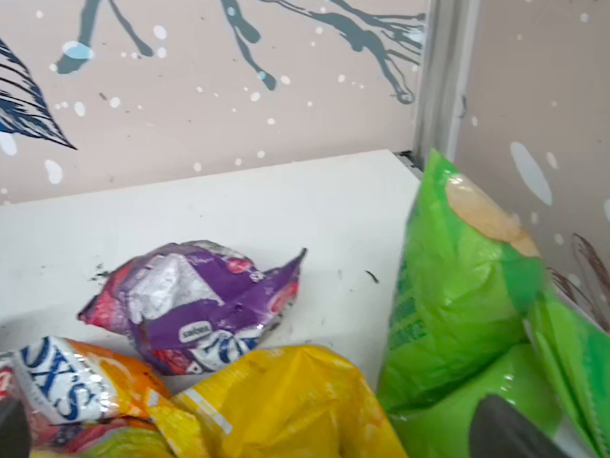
distance from camera to the yellow packet at x=294, y=412? Use a full sentence. In this image, the depth of the yellow packet at x=294, y=412 is roughly 22.4cm.
If I'm looking through this camera, how far away is pixel x=443, y=193? Use a full sentence. From the lens, pixel x=443, y=193 is about 23.4cm away.
Under 13cm from the camera, pixel x=604, y=391? Answer yes or no. No
Tell me the distance between the yellow packet at x=294, y=412 and pixel x=573, y=53. Use a full sentence. A string stretched from the yellow packet at x=294, y=412 to pixel x=573, y=53 would measure 34.1cm.
Camera-to-pixel x=573, y=53 range? Use a full sentence. Pixel x=573, y=53 lies at roughly 37.4cm from the camera.
